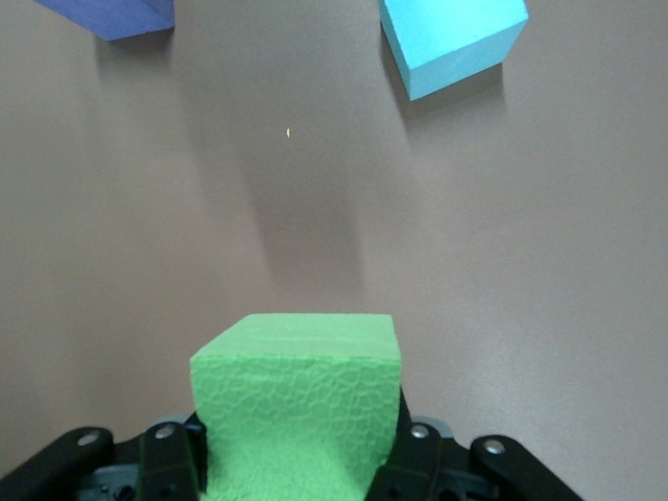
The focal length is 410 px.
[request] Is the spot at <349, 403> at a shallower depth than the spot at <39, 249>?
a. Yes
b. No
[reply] a.
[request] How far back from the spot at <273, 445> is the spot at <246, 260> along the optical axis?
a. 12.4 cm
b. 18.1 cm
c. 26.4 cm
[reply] b.
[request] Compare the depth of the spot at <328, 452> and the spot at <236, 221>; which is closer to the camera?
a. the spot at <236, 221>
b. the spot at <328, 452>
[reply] b.
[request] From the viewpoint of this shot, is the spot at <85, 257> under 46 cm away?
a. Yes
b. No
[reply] a.
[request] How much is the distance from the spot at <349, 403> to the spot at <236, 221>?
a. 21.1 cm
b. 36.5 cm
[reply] a.
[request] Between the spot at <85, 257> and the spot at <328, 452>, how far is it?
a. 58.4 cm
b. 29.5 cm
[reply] b.
